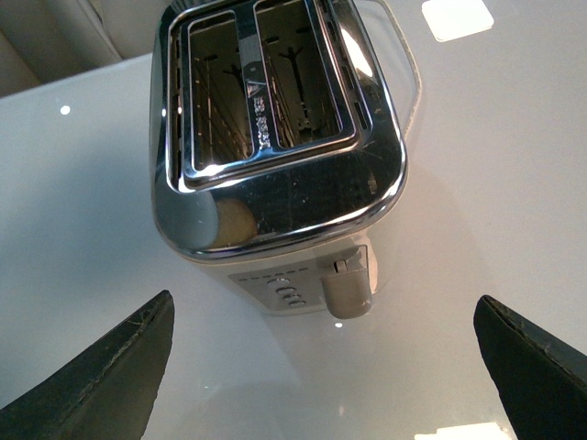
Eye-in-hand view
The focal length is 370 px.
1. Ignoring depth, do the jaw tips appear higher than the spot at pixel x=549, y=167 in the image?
Nope.
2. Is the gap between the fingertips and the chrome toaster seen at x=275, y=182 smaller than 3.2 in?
Nope.
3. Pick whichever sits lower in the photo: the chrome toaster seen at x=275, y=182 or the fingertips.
The fingertips.
